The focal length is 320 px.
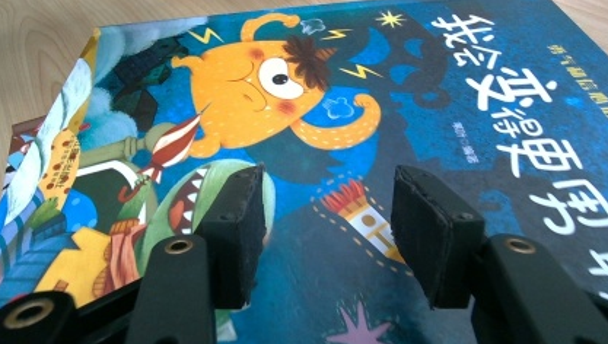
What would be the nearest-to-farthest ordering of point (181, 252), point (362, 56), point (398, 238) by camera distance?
point (181, 252), point (398, 238), point (362, 56)

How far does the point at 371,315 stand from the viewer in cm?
10.0

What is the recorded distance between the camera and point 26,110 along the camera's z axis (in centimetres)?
21.1

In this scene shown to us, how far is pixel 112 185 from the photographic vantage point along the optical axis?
5.32 inches

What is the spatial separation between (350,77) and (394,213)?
0.284 ft

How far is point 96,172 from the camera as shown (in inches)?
5.50

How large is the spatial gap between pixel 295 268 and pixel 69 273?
0.082 m

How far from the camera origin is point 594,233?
11.1 cm

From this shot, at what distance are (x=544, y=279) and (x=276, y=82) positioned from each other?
0.140m

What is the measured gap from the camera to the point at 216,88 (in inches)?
6.54

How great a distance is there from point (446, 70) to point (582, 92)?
0.061 meters

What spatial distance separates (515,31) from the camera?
0.177 metres

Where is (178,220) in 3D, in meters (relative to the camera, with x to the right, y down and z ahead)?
(-0.049, 0.019, 0.123)

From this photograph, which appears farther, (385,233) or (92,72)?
(92,72)

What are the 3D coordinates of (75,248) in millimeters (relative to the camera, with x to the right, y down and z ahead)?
(-87, 29, 120)

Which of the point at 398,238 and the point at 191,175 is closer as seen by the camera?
the point at 398,238

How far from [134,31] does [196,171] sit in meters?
0.129

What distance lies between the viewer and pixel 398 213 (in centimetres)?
9.2

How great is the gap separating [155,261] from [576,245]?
132mm

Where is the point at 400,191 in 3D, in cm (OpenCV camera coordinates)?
(2.7, 0.6, 9.0)

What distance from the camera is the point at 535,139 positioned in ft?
0.442

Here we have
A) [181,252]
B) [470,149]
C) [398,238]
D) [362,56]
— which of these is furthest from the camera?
[362,56]

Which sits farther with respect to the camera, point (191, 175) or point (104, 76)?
point (104, 76)
